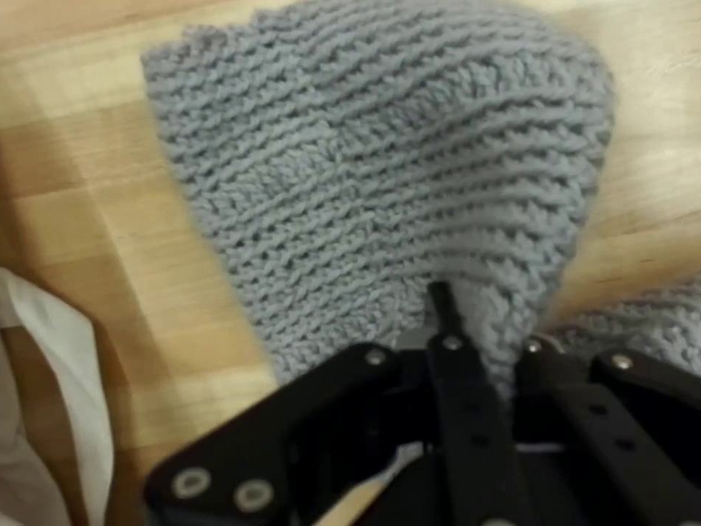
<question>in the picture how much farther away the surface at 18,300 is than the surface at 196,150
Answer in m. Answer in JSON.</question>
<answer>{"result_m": 0.028}</answer>
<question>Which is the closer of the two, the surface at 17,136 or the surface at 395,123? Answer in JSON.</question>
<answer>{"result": "surface at 395,123"}</answer>
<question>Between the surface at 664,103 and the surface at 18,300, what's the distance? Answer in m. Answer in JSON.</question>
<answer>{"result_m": 0.246}</answer>
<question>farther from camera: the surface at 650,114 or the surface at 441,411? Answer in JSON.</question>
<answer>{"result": "surface at 650,114"}</answer>
